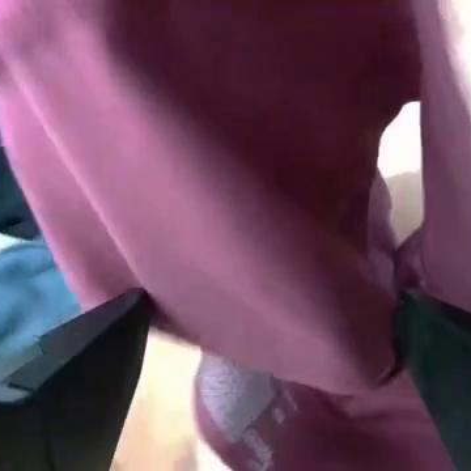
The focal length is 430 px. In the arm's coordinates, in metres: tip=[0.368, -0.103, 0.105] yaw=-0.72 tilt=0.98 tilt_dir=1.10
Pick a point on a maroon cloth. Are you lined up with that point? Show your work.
Maroon cloth: at (258, 288)
Going straight down, the gripper lands at: (274, 313)
Gap right in the image: about 0.000 m
Gap up in the image: about 0.001 m
Image right, in the arm's axes = (cos(yaw), sin(yaw)) = (cos(-0.72), sin(-0.72)) = (0.752, -0.659)
Image up, in the arm's axes = (-sin(yaw), cos(yaw)) = (0.659, 0.752)
Move = gap right * image right + gap up * image up = 0.000 * (0.752, -0.659) + 0.001 * (0.659, 0.752) = (0.001, 0.001) m
Target = tip + move = (0.368, -0.103) + (0.001, 0.001) = (0.369, -0.102) m
Length of the move = sqrt(0.001^2 + 0.001^2) = 0.001 m
Lined up (within 0.02 m)? 0.001 < 0.02, so yes
